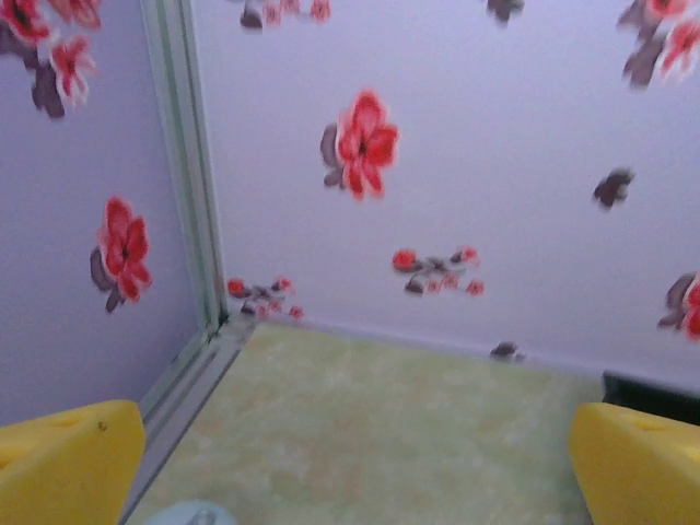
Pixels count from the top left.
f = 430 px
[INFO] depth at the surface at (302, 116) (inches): 19
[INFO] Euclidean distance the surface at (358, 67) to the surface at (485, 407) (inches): 15
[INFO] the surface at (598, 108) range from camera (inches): 16
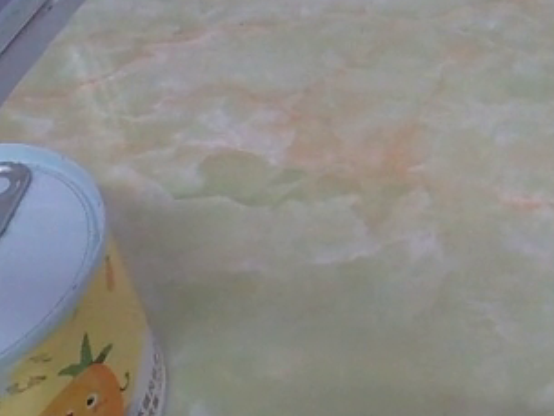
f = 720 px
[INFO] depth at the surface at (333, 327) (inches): 8
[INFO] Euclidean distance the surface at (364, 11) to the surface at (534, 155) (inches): 5
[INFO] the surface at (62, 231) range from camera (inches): 6
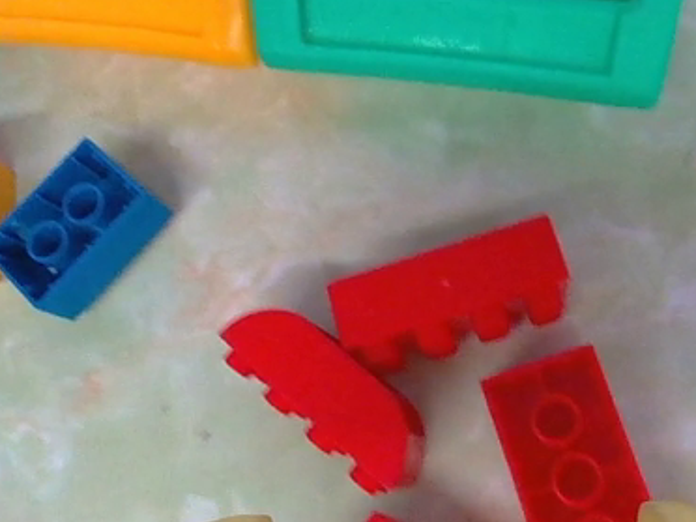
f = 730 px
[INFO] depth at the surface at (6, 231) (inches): 10
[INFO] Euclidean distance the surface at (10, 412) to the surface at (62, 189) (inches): 3
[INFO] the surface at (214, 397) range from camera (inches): 9
